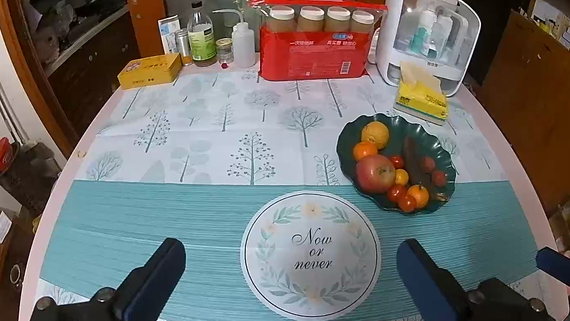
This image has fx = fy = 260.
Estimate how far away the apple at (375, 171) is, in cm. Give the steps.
Real size ≈ 6.0 cm
Edge pixels: (375, 154), (375, 193)
Apparent size = 193 - 154 = 39 px
Depth = focal length * real size / apparent size = 260 * 6.0 / 39 = 40.0 cm
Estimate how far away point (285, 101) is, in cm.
58.0
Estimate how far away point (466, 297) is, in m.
0.064
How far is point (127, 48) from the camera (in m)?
1.597
